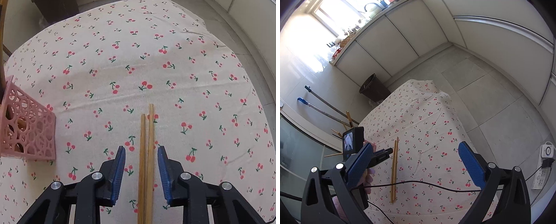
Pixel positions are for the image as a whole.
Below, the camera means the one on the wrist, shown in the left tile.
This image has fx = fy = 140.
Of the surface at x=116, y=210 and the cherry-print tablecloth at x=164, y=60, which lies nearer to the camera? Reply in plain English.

The surface at x=116, y=210 is the nearer one.

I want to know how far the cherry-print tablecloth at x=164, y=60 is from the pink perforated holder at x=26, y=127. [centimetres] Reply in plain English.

Close to 19.8 cm.

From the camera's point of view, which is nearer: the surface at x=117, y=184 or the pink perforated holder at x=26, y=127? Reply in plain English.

The surface at x=117, y=184 is closer to the camera.

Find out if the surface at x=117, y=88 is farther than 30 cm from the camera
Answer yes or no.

no

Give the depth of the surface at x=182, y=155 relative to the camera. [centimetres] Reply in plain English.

That's 15.2 cm.

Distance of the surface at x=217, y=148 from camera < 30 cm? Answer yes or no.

yes

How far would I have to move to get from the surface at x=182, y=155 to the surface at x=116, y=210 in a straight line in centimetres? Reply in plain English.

About 10.7 cm.

